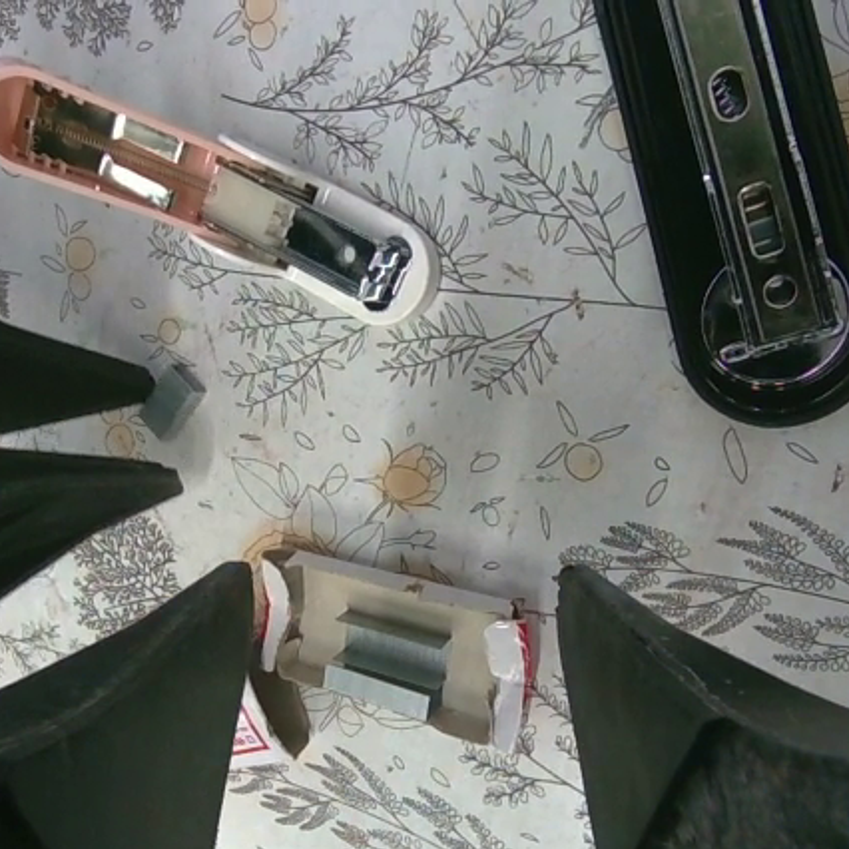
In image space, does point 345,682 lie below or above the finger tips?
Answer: below
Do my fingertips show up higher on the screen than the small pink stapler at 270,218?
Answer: no
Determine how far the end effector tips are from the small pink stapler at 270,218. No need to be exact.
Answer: about 11 centimeters
